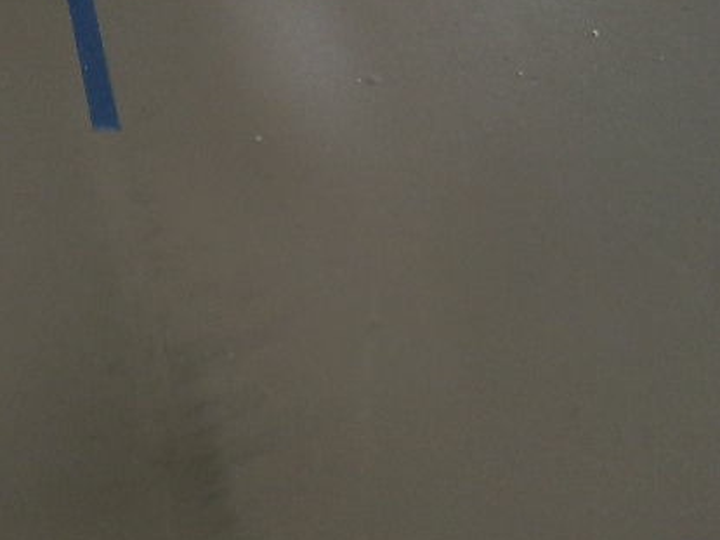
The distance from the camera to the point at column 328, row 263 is 28.9 cm.
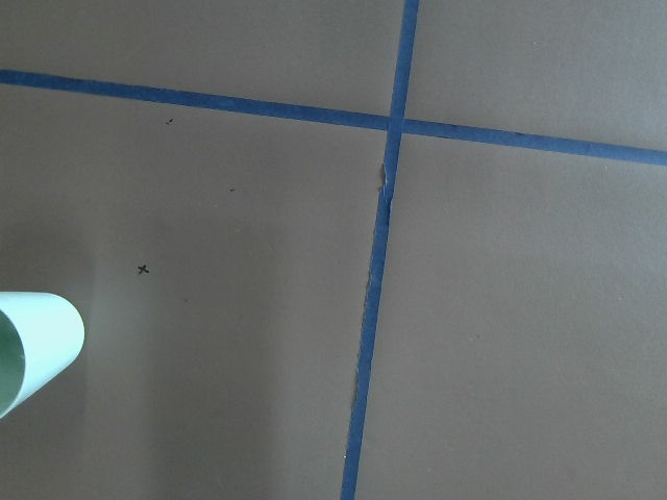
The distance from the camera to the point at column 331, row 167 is 34.3 cm.
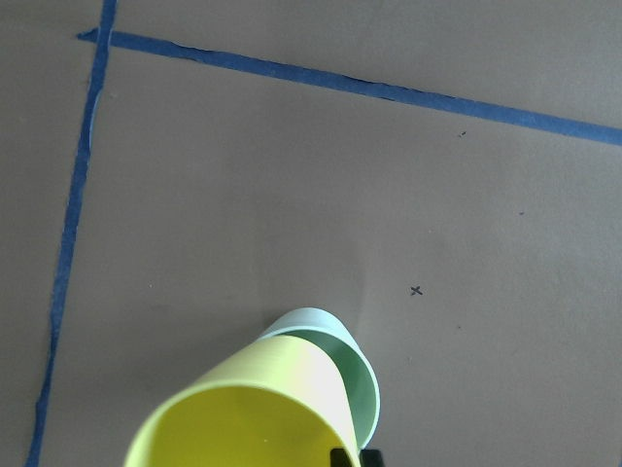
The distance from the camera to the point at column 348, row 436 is 15.9 cm.
